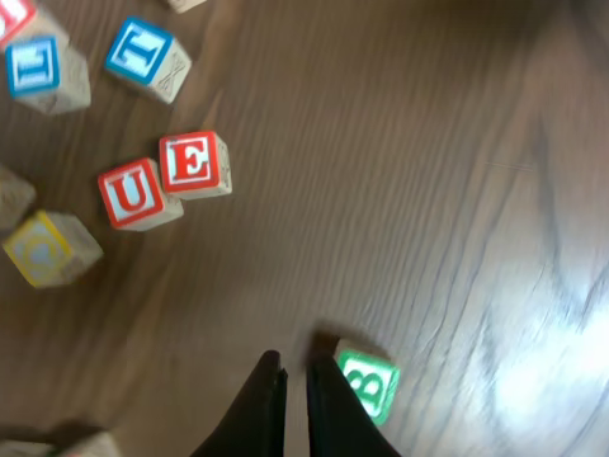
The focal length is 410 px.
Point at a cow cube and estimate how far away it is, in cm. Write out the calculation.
Position in the image: (53, 249)
Endpoints: (29, 220), (75, 279)
Size in pixels = √((75 − 29)² + (279 − 220)²) = 75 px
Physical size ≈ 4.3 cm
Depth = focal length × physical size ÷ size in pixels = 410 × 4.3 ÷ 75 = 23.5 cm
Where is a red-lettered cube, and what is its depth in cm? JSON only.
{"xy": [12, 20], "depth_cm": 22.7}
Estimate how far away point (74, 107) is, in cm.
24.8
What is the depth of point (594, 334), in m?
0.220
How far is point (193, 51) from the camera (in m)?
0.249
